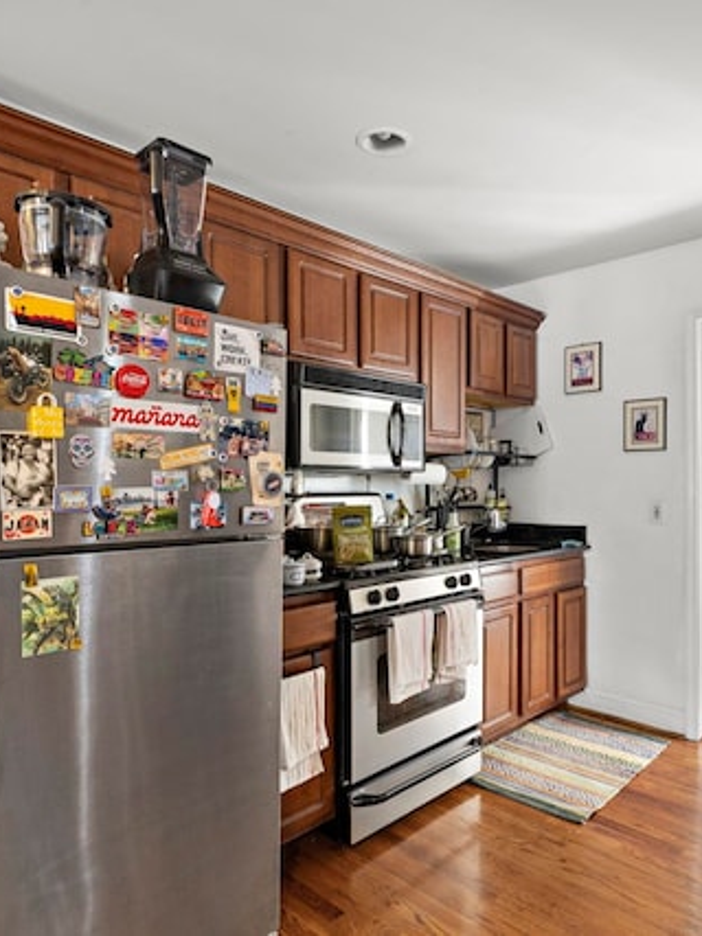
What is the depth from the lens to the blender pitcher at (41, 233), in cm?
161.5
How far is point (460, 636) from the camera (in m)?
2.725
